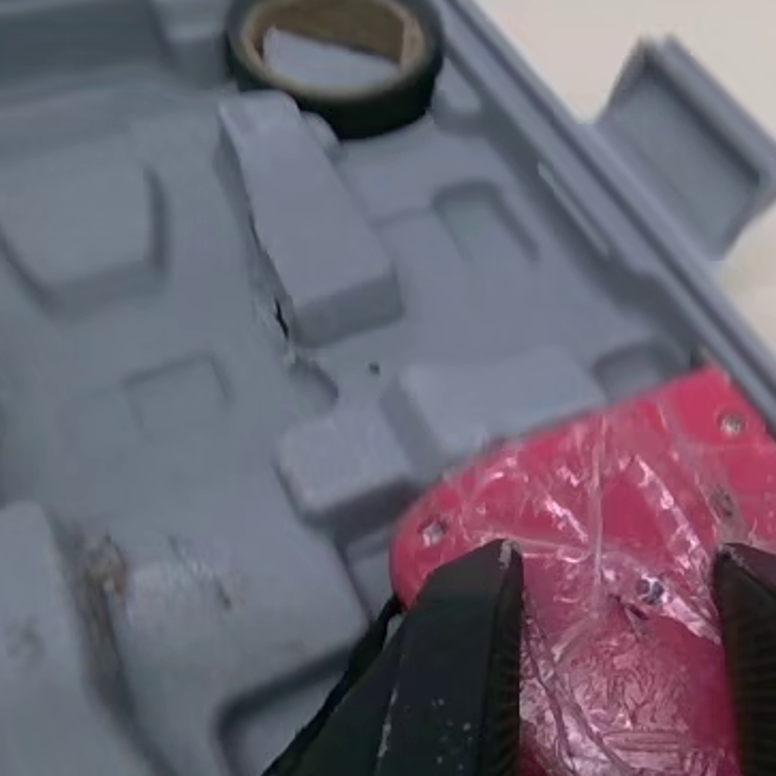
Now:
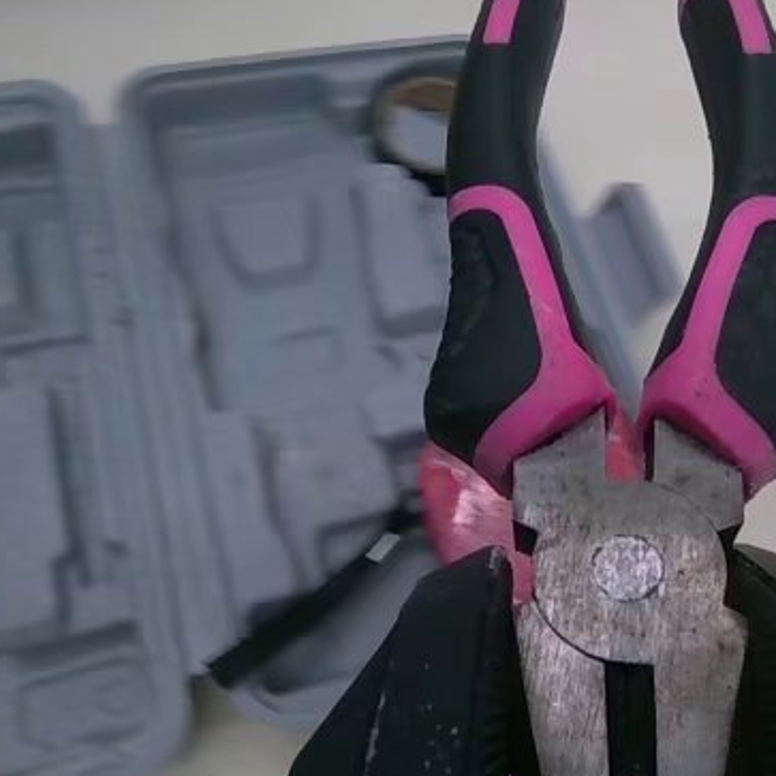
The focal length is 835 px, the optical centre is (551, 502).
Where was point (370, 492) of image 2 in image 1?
[314, 619]
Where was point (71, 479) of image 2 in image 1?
out of view
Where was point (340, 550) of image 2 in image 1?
[268, 740]
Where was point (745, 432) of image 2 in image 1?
moved
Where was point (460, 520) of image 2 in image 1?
hidden
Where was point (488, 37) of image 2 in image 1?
out of view
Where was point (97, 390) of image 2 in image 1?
out of view
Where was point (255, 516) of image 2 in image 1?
[80, 709]
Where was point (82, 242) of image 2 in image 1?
out of view
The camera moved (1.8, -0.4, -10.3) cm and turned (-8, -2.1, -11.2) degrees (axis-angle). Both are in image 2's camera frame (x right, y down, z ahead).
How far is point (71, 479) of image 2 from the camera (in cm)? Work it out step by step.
In image 1: out of view, so can't triangulate
Depth by eye: about 19.6 cm
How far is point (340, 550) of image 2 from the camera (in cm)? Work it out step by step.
In image 1: (268, 740)
Lens distortion: small
Corrected for the turn = (268, 740) rotated by (8, 2.1, 11.2) degrees = (280, 563)
Shift in x = 280 - 340 = -60 px
Pixels from centre = 280 - 551 = -271 px
Depth = (focal length * move right - pixels from centre * move ahead) / shift = (835 * 1.8 - (-271) * (-10.3)) / (-60) = (1503 - 2791.3) / (-60) = -1288.3 / (-60) = 21.5 cm
